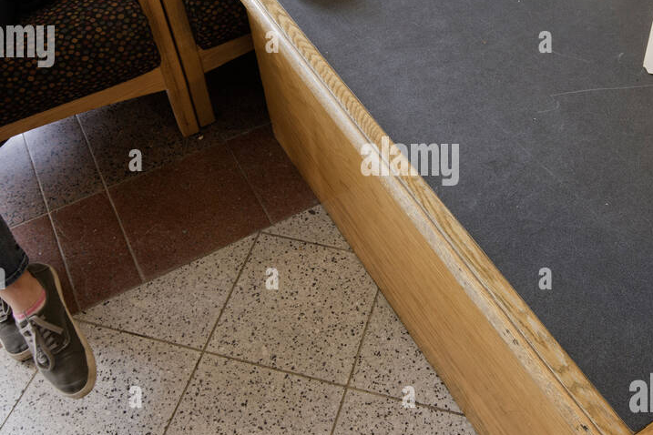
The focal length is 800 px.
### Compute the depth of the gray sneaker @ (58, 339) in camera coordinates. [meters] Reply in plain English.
The z-distance from the camera to the gray sneaker @ (58, 339) is 1.160 meters.

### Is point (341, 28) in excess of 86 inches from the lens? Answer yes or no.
No.

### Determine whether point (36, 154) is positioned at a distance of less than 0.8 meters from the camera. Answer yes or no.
No.

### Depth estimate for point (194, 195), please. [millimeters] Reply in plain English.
The estimated depth of point (194, 195) from the camera is 1427 millimeters.

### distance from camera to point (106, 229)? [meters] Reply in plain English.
From where the picture was taken, point (106, 229) is about 1.377 meters away.

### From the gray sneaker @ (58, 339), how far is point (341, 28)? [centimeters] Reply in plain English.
Point (341, 28) lies at a distance from the gray sneaker @ (58, 339) of about 61.3 centimeters.

